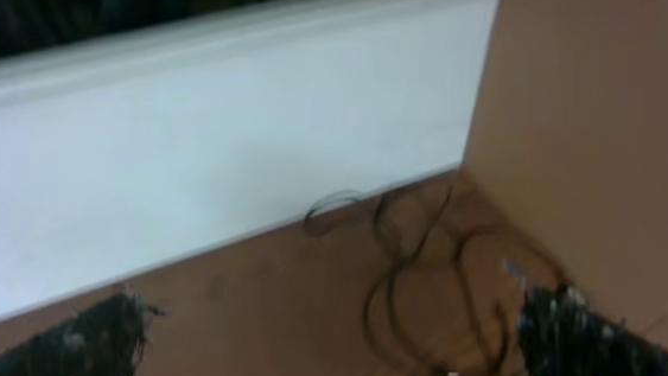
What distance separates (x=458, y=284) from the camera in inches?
25.31

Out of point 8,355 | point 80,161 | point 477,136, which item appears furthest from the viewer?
point 477,136

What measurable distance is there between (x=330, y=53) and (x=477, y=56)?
0.886 feet

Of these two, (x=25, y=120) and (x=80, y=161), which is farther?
(x=80, y=161)

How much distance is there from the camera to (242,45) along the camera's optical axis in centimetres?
48.0

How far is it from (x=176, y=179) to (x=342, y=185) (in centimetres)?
29.5

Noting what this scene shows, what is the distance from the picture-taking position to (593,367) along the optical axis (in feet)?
0.221

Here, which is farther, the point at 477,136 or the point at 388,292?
the point at 477,136

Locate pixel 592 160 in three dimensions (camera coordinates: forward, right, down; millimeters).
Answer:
(531, 351, -37)

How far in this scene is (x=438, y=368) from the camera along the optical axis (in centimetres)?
55.0

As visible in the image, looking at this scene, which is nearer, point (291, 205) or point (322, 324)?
point (322, 324)

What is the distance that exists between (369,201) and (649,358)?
2.335 feet

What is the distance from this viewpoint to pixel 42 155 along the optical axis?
0.460 m

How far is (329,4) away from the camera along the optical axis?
51.9cm

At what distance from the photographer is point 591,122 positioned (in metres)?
0.515

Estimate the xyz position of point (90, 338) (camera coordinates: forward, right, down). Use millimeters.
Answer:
(78, -51, 31)

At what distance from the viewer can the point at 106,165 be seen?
1.650 ft

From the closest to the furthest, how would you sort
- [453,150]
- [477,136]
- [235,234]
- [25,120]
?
[25,120], [235,234], [477,136], [453,150]

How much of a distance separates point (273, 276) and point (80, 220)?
308 millimetres

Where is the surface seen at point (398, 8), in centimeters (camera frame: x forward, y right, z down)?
(53.3, 8.9, -24.8)

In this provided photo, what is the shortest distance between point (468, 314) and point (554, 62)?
1.275 feet

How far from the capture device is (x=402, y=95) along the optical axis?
25.03 inches

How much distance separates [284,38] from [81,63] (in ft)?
0.799
